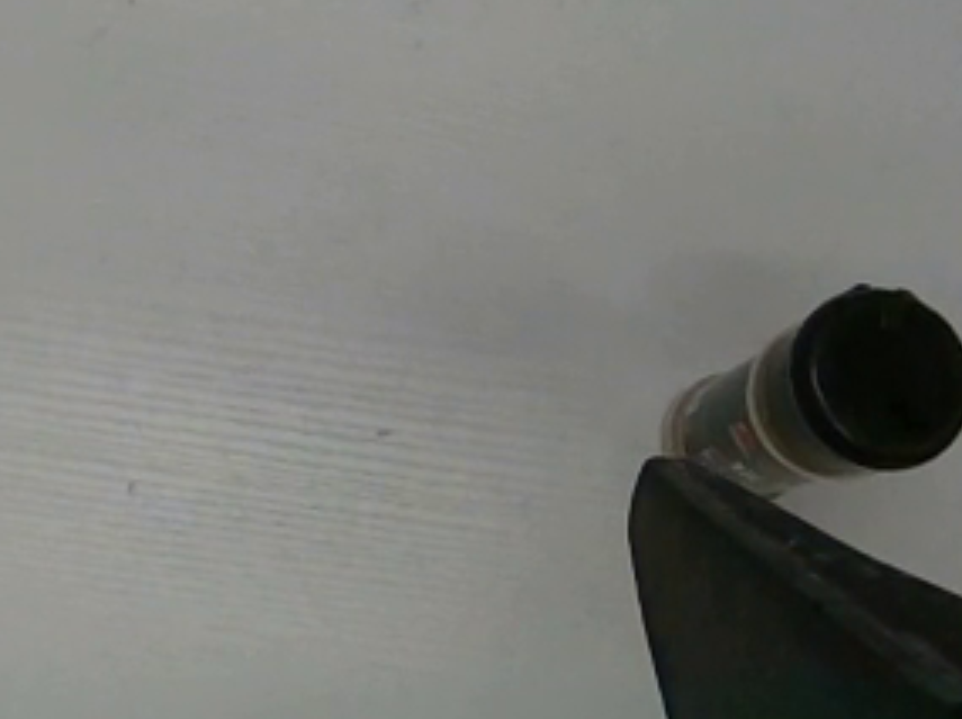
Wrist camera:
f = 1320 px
Would the black cap make it through a 2 centimeters-wide passage? (yes/no) Answer: no
